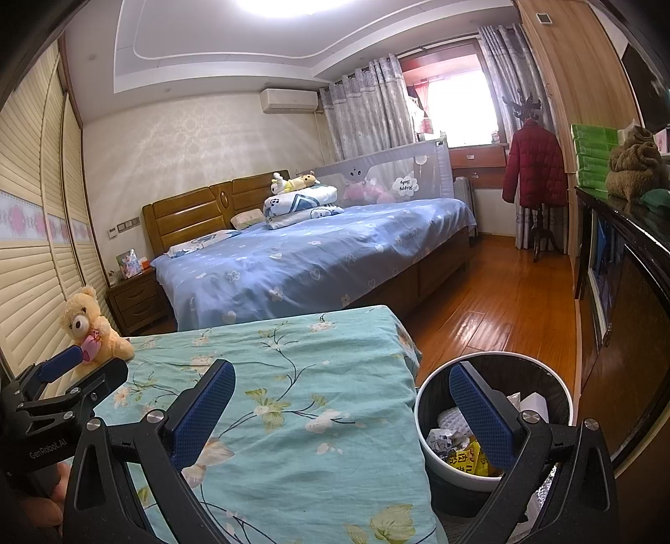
Identify whichever of pixel (363, 110) and pixel (549, 345) lies farther from the camera. Pixel (363, 110)
Which is the far one, pixel (440, 313) or pixel (402, 93)? Pixel (402, 93)
What distance is pixel (426, 219) from the camera at? 1.25 metres
